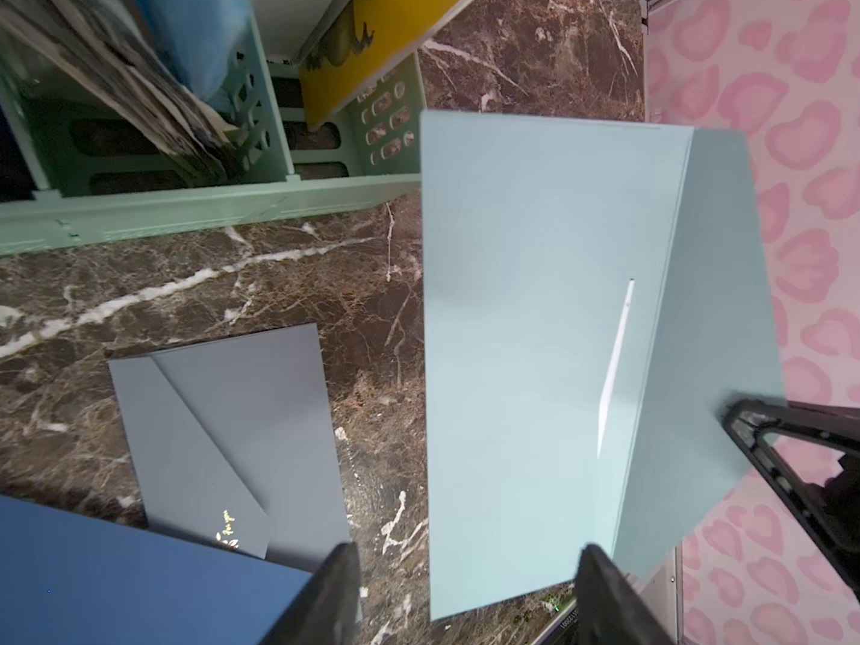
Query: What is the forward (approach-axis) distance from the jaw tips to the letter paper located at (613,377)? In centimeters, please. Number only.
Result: 9.5
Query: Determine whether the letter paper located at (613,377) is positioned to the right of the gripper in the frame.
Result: yes
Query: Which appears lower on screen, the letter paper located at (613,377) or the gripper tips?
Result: the gripper tips
